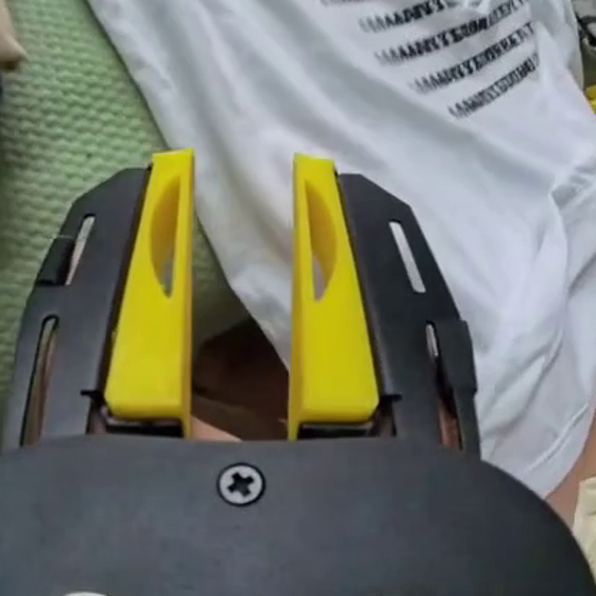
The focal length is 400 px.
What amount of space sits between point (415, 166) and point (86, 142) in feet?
0.686

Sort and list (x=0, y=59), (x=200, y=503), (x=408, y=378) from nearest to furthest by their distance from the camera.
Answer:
(x=200, y=503) < (x=408, y=378) < (x=0, y=59)

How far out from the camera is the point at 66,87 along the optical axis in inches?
6.77

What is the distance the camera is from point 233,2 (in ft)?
0.668

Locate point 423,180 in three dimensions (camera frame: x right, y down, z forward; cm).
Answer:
(8.7, -7.6, 25.9)

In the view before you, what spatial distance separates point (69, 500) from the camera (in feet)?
0.166

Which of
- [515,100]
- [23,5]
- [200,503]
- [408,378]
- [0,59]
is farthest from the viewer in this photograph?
[515,100]

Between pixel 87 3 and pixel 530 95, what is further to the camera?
pixel 530 95

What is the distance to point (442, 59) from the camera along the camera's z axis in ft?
0.884

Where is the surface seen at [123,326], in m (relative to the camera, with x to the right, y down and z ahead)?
(-0.034, 0.007, 0.075)

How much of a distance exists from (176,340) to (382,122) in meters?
0.227

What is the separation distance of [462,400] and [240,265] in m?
0.161

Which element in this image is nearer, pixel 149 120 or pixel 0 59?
pixel 0 59

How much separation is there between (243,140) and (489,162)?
0.195 m

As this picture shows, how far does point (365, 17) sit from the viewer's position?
0.785 feet

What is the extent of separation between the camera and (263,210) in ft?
0.715

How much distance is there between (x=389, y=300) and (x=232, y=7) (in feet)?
0.733

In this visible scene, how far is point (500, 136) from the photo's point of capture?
28.9cm

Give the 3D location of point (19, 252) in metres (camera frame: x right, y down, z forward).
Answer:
(-0.141, -0.016, 0.173)

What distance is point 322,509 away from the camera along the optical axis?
0.056 metres

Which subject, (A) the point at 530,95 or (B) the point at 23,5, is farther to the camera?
(A) the point at 530,95

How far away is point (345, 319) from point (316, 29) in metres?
0.230

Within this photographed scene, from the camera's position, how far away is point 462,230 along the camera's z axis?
264 millimetres
